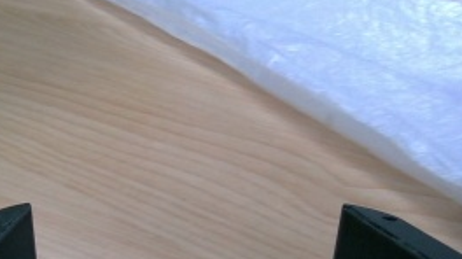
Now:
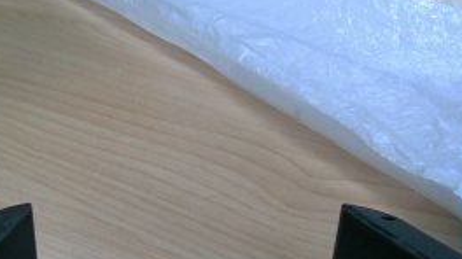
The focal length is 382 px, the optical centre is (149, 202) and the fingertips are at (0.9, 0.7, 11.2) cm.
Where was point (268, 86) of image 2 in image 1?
[299, 92]
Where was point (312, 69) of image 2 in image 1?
[344, 75]
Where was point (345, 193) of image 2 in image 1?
[381, 202]
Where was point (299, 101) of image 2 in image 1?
[332, 108]
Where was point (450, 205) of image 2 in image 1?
out of view
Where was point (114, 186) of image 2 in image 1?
[148, 192]
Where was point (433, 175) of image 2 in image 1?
out of view
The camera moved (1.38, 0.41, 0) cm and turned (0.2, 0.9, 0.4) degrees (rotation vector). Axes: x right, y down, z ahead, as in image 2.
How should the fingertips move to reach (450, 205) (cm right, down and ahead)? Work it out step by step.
Same point in image 1: out of view, so can't triangulate
Estimated depth ≈ 16.4 cm
Right of the camera ≈ 13.1 cm
Down from the camera ≈ 0.1 cm
Offset = (right, down, depth) - fingertips = (13.1, 0.1, 16.4) - (0.9, 0.7, 11.2) = (12.2, -0.6, 5.2) cm
Is that point where the fingertips would close? no
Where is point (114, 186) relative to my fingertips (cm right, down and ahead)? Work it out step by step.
Same point in image 1: (148, 192)
Lens distortion: small
With the camera's turn undone = (148, 192) rotated by (-0.2, -0.9, -0.4) degrees = (142, 193)
Parallax in x = 142 - 114 = 28 px
Pixels from centre = 142 - 149 = -7 px
Depth = (focal length * move right - pixels from centre * move ahead) / parallax = (382 * 1.38 - (-7) * 0) / 28 = (527.16 - 0) / 28 = 527.16 / 28 = 18.8 cm
Right of the camera = (x - centre x) * depth / focal length = (114 - 149) * 18.8 / 382 = -1.7 cm
Down from the camera = (y - centre y) * depth / focal length = (186 - 202) * 18.8 / 382 = -0.8 cm
Offset = (right, down, depth) - fingertips = (-1.7, -0.8, 18.8) - (0.9, 0.7, 11.2) = (-2.6, -1.5, 7.6) cm
Is that point where the fingertips would close? no
